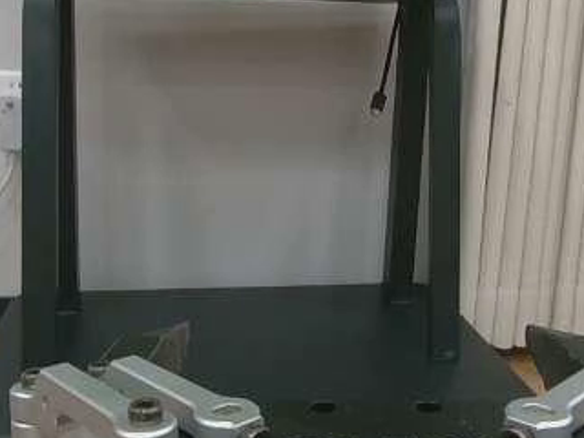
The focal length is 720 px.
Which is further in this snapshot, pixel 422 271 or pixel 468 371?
pixel 422 271

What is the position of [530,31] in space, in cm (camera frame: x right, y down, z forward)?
(36.4, -28.5, 105.7)

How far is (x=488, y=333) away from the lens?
1172mm

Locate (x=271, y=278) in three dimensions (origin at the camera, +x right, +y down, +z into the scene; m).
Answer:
(-0.035, 0.104, 1.278)

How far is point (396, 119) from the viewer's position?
1126 millimetres

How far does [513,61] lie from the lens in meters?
1.069

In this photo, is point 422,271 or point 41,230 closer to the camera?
point 41,230

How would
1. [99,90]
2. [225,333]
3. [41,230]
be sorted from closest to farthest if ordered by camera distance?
[41,230], [225,333], [99,90]

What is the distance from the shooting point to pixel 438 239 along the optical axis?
38.43 inches

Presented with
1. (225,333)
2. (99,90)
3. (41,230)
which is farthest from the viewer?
(99,90)

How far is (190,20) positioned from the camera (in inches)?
45.04

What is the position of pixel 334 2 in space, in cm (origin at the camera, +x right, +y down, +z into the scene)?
(7.2, -35.8, 116.0)

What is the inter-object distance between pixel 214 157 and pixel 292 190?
0.146m

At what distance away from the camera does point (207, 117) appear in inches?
46.92

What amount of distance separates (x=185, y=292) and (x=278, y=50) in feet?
1.421

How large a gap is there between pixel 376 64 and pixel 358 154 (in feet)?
0.515

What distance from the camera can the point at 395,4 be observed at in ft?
3.815

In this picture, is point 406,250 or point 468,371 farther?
point 406,250

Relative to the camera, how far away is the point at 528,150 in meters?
1.101

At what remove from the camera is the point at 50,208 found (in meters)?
0.895

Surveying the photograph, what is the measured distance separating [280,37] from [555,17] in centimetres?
43.6

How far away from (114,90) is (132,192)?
0.566 feet

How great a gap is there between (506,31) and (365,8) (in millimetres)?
241
